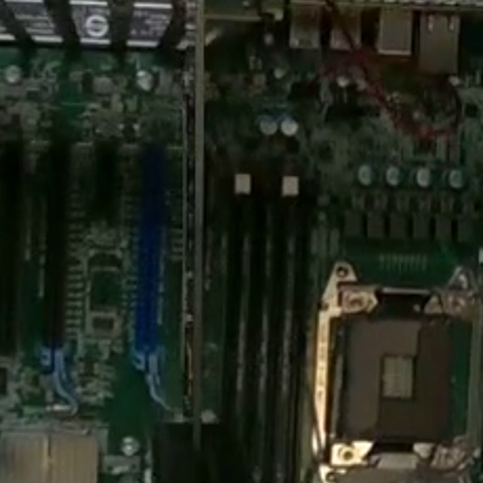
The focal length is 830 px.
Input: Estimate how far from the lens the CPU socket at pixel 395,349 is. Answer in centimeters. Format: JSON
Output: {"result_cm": 37.7}
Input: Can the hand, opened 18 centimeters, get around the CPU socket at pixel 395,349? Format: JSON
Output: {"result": true}
